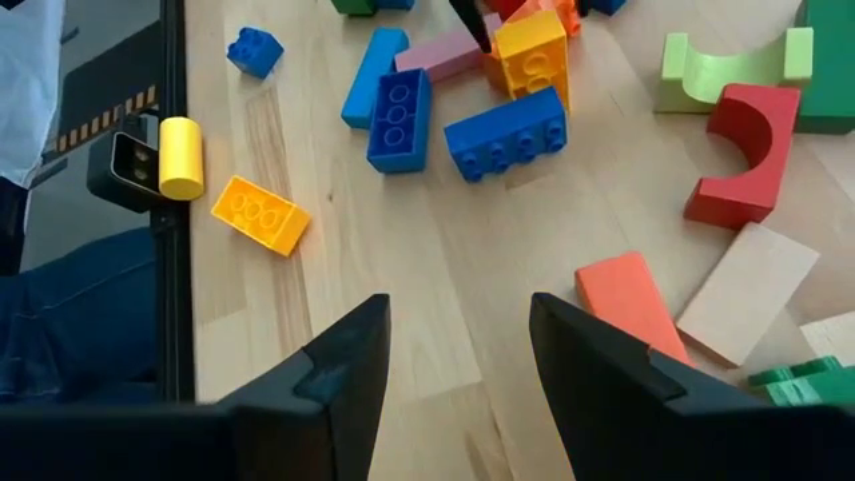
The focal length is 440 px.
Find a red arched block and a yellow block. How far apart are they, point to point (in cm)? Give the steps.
Red arched block: at (752, 119), depth ≈ 20.3 cm
Yellow block: at (182, 181), depth ≈ 32.1 cm
Offset in the image plane ≈ 33.8 cm
Depth offset = 32.1 - 20.3 = 11.8 cm
Distance = sqrt(offset in the image plane^2 + depth offset^2) = sqrt(33.8^2 + 11.8^2) = 35.8 cm
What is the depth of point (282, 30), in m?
0.378
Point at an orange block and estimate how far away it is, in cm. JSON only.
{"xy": [616, 286], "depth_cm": 19.2}
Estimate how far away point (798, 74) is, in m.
0.196
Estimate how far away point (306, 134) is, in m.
0.327
